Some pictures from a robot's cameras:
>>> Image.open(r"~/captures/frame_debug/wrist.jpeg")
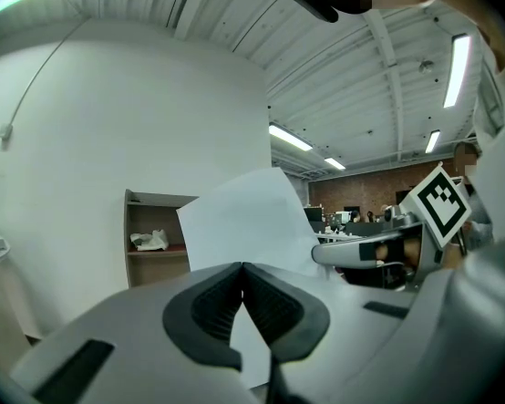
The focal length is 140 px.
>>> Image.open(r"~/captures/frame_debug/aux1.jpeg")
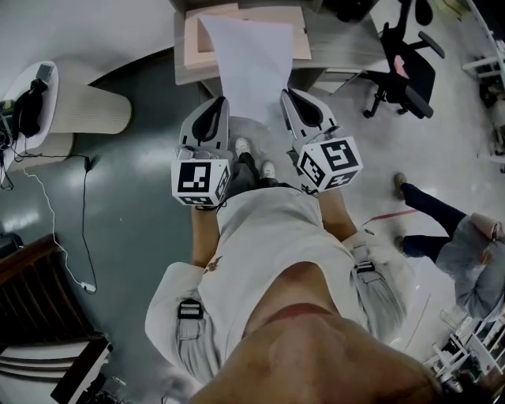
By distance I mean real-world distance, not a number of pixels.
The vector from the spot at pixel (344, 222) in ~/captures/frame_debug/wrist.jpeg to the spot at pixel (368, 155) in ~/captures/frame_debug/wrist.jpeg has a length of 2.5 m.
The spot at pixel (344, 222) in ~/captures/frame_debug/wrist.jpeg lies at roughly 2.8 m from the camera.
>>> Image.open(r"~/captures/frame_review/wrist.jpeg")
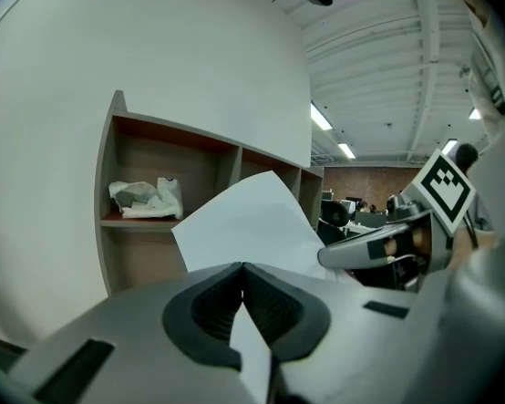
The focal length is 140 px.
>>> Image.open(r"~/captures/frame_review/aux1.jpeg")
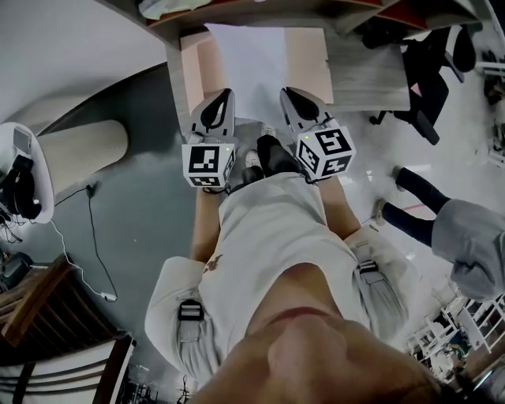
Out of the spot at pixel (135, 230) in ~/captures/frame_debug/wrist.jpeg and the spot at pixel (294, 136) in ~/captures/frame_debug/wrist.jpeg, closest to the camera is the spot at pixel (135, 230) in ~/captures/frame_debug/wrist.jpeg.
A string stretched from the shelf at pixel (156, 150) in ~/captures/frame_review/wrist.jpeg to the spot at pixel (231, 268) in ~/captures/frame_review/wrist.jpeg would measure 0.4 m.
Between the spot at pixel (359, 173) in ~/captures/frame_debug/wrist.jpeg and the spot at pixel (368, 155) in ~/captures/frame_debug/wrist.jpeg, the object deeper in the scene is the spot at pixel (359, 173) in ~/captures/frame_debug/wrist.jpeg.
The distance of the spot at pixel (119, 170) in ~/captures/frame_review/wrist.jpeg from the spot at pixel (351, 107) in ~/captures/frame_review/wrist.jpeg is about 3.2 m.
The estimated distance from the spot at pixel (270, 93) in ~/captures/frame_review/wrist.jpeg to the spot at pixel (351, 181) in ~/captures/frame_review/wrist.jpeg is 5.2 m.
